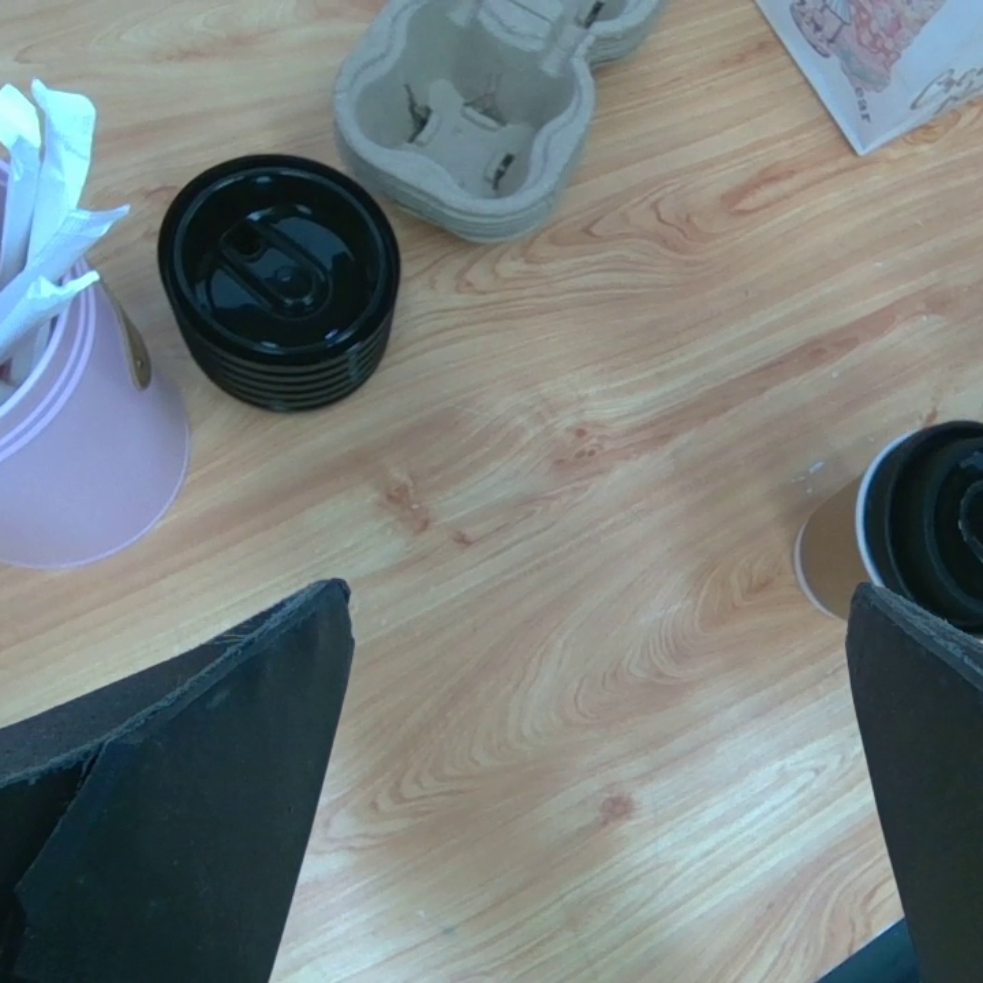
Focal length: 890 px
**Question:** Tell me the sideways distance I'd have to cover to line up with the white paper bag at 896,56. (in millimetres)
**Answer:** 150 millimetres to the right

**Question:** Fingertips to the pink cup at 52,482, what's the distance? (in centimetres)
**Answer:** 23.0 centimetres

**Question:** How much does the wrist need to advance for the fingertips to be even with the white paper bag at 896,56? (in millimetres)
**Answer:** 390 millimetres

